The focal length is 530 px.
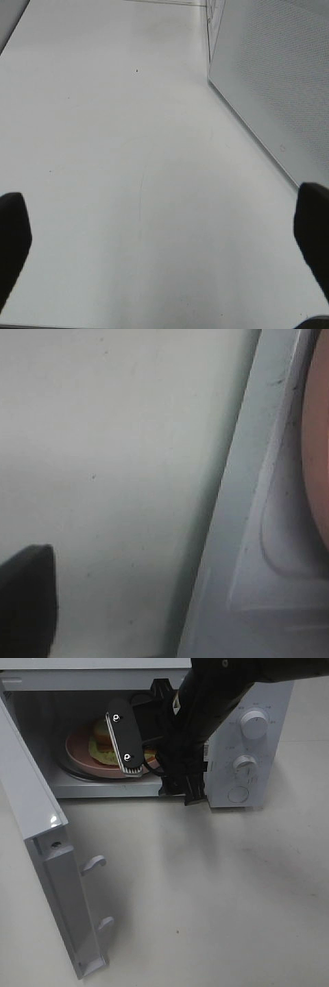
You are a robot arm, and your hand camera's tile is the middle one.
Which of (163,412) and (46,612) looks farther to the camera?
(163,412)

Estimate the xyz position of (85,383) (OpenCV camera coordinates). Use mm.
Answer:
(-36, -50, 245)

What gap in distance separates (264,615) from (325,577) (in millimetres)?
48

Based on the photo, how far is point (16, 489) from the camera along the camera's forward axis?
0.24m

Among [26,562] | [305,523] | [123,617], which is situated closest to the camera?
[26,562]

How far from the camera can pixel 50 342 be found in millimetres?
233

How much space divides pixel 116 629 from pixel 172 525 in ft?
0.20

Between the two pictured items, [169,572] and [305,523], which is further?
[169,572]

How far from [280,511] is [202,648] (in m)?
0.07

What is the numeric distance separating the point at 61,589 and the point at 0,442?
0.250 feet

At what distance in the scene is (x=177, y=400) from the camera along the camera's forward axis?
269 mm

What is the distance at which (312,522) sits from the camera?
0.879ft

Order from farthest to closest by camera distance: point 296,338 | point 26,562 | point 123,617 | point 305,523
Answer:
1. point 123,617
2. point 305,523
3. point 296,338
4. point 26,562

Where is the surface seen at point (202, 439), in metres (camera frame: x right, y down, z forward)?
(0.020, -0.028, 0.281)

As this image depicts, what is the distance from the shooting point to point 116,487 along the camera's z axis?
0.871ft

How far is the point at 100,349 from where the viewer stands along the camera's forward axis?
24.4 centimetres

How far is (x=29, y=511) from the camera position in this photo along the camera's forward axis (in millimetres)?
249

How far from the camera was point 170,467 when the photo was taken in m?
0.28

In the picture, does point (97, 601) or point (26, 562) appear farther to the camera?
point (97, 601)

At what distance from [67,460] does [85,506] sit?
0.03 meters

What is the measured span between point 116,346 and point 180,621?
15.3 centimetres

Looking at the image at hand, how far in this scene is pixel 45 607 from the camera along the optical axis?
117mm

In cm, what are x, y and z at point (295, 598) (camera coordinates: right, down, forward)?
(6.7, 5.3, 27.2)
